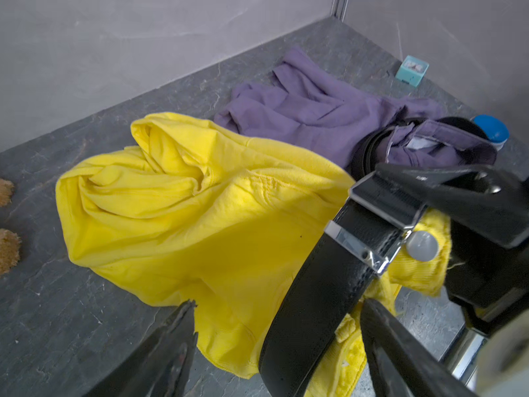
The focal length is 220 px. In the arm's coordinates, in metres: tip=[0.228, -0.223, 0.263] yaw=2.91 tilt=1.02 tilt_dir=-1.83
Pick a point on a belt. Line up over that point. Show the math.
Belt: pixel (319, 298)
Where the gripper would land: (276, 321)
Error right in the picture ≈ 0.026 m
Error up in the picture ≈ 0.009 m
Picture right, in the arm's axes = (cos(yaw), sin(yaw)) = (cos(2.91), sin(2.91)) = (-0.973, 0.230)
Picture up, in the arm's axes = (-sin(yaw), cos(yaw)) = (-0.230, -0.973)
Move = error right × picture right + error up × picture up = 0.026 × (-0.973, 0.230) + 0.009 × (-0.230, -0.973) = (-0.027, -0.003) m
Target = tip + move = (0.228, -0.223) + (-0.027, -0.003) = (0.201, -0.226) m
Distance to move = √((-0.027)² + (-0.003)²) = 0.027 m
Already lined up (within 0.02 m)? 0.027 ≥ 0.02, so no
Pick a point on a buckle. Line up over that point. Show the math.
Buckle: pixel (384, 206)
Where the gripper would land: (276, 321)
Error right in the picture ≈ 0.063 m
Error up in the picture ≈ 0.053 m
Picture right, in the arm's axes = (cos(yaw), sin(yaw)) = (cos(2.91), sin(2.91)) = (-0.973, 0.230)
Picture up, in the arm's axes = (-sin(yaw), cos(yaw)) = (-0.230, -0.973)
Move = error right × picture right + error up × picture up = 0.063 × (-0.973, 0.230) + 0.053 × (-0.230, -0.973) = (-0.073, -0.037) m
Target = tip + move = (0.228, -0.223) + (-0.073, -0.037) = (0.155, -0.260) m
Distance to move = √((-0.073)² + (-0.037)²) = 0.082 m
Already lined up (within 0.02 m)? 0.082 ≥ 0.02, so no
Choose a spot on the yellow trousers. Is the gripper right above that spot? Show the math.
Yellow trousers: pixel (185, 212)
Where the gripper would land: (276, 321)
Error right in the picture ≈ -0.130 m
Error up in the picture ≈ 0.138 m
Picture right, in the arm's axes = (cos(yaw), sin(yaw)) = (cos(2.91), sin(2.91)) = (-0.973, 0.230)
Picture up, in the arm's axes = (-sin(yaw), cos(yaw)) = (-0.230, -0.973)
Move = error right × picture right + error up × picture up = -0.130 × (-0.973, 0.230) + 0.138 × (-0.230, -0.973) = (0.095, -0.164) m
Target = tip + move = (0.228, -0.223) + (0.095, -0.164) = (0.323, -0.387) m
Distance to move = √(0.095² + (-0.164)²) = 0.190 m
Lined up (within 0.02 m)? 0.190 ≥ 0.02, so no
